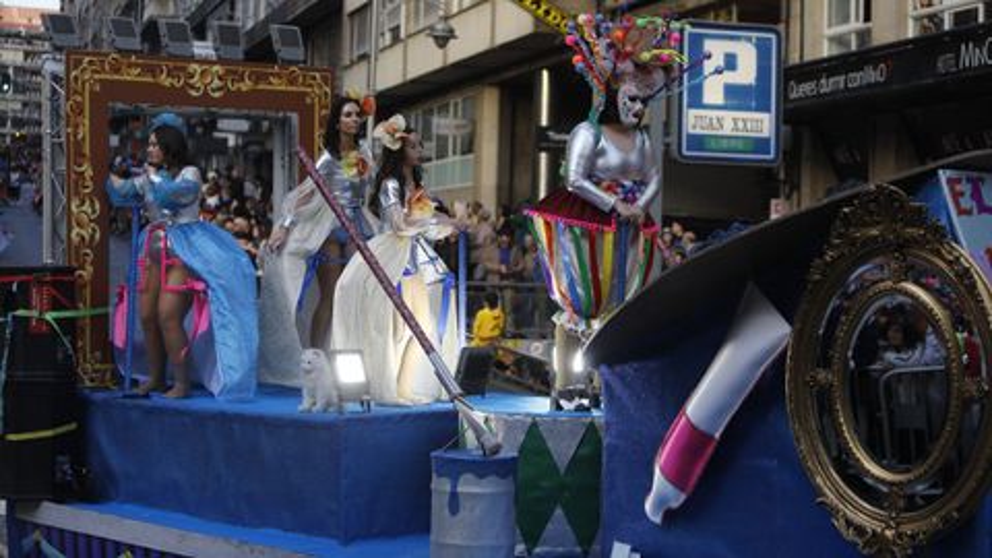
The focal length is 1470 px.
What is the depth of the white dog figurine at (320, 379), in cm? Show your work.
Edges: (320, 349), (320, 412)
Actual size ≈ 25.5 cm
Size in the image = 412 - 349 = 63 px
Depth = focal length · actual size / size in the image = 1470 · 25.5 / 63 = 595.0 cm
